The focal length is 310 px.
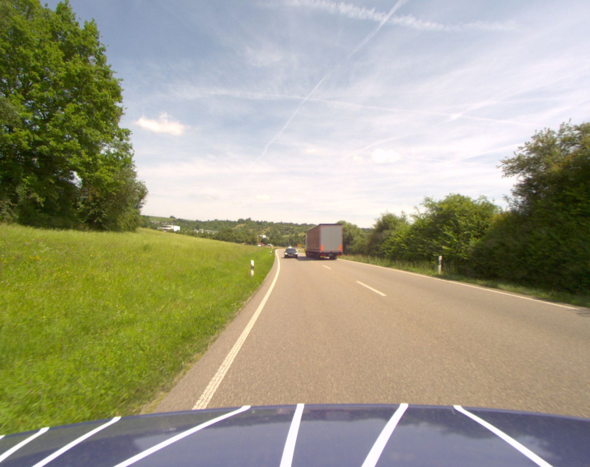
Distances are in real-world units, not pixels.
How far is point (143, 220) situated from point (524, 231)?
46.4 metres

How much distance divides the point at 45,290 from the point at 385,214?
95.8 ft

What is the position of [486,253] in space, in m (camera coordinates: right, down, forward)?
(8.80, 0.95, 13.86)

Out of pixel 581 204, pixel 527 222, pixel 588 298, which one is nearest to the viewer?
pixel 588 298

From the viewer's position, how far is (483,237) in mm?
14906

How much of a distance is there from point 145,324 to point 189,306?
272cm

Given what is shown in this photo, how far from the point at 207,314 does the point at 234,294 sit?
276cm

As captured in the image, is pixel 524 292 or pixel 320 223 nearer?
pixel 524 292

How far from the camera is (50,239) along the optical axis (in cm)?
1753

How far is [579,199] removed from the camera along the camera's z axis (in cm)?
1003

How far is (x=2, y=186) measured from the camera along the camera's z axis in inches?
911

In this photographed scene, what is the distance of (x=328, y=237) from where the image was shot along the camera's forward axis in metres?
31.9

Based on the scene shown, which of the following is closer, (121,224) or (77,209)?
(77,209)

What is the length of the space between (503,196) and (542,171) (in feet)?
5.62

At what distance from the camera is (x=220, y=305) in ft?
25.8

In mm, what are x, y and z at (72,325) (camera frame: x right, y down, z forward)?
(-4186, 1750, 5758)

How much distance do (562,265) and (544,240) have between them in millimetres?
1156

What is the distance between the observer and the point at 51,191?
22.0 m

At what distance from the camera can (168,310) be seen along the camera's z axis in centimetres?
816

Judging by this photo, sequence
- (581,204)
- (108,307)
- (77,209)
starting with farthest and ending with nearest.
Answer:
1. (77,209)
2. (581,204)
3. (108,307)

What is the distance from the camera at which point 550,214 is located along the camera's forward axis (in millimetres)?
10809

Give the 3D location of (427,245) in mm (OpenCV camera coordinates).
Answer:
(8288, 795, 18953)

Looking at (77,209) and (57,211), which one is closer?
(57,211)
